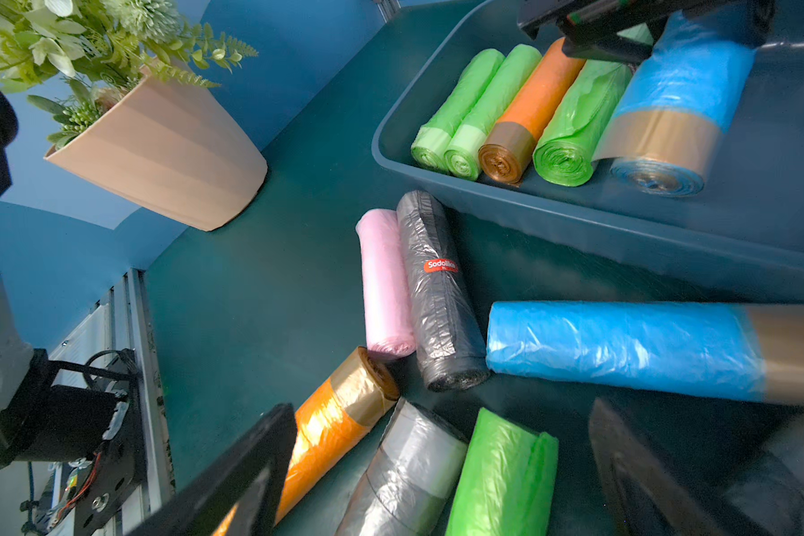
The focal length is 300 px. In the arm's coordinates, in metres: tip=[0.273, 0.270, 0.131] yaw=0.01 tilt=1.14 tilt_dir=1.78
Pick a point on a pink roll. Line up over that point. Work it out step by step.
Pink roll: pixel (390, 335)
Where the gripper would land: (499, 456)
Offset right in the picture ~ -0.073 m
Offset up in the picture ~ 0.074 m
Picture right, in the arm's axes = (cos(yaw), sin(yaw)) = (cos(0.01), sin(0.01)) = (1.000, 0.010)
Picture up, in the arm's axes = (-sin(yaw), cos(yaw)) = (-0.010, 1.000)
Move = offset right * picture right + offset up * picture up = -0.073 * (1.000, 0.010) + 0.074 * (-0.010, 1.000) = (-0.074, 0.073) m
Target = tip + move = (0.273, 0.270) + (-0.074, 0.073) = (0.199, 0.343) m
Distance to move = sqrt((-0.074)**2 + 0.073**2) = 0.104 m
Lined up to begin with (within 0.02 m)? 0.104 >= 0.02, so no
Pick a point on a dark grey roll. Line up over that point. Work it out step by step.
Dark grey roll: pixel (452, 350)
Where the gripper would land: (499, 456)
Offset right in the picture ~ -0.021 m
Offset up in the picture ~ 0.052 m
Picture right, in the arm's axes = (cos(yaw), sin(yaw)) = (cos(0.01), sin(0.01)) = (1.000, 0.010)
Picture up, in the arm's axes = (-sin(yaw), cos(yaw)) = (-0.010, 1.000)
Move = offset right * picture right + offset up * picture up = -0.021 * (1.000, 0.010) + 0.052 * (-0.010, 1.000) = (-0.022, 0.052) m
Target = tip + move = (0.273, 0.270) + (-0.022, 0.052) = (0.251, 0.322) m
Distance to move = sqrt((-0.022)**2 + 0.052**2) = 0.056 m
Lined up to begin with (within 0.02 m)? 0.056 >= 0.02, so no
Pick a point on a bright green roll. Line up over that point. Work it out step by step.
Bright green roll: pixel (518, 66)
Where the gripper would land: (499, 456)
Offset right in the picture ~ 0.063 m
Offset up in the picture ~ 0.318 m
Picture right, in the arm's axes = (cos(yaw), sin(yaw)) = (cos(0.01), sin(0.01)) = (1.000, 0.010)
Picture up, in the arm's axes = (-sin(yaw), cos(yaw)) = (-0.010, 1.000)
Move = offset right * picture right + offset up * picture up = 0.063 * (1.000, 0.010) + 0.318 * (-0.010, 1.000) = (0.060, 0.319) m
Target = tip + move = (0.273, 0.270) + (0.060, 0.319) = (0.333, 0.589) m
Distance to move = sqrt(0.060**2 + 0.319**2) = 0.325 m
Lined up to begin with (within 0.02 m)? 0.325 >= 0.02, so no
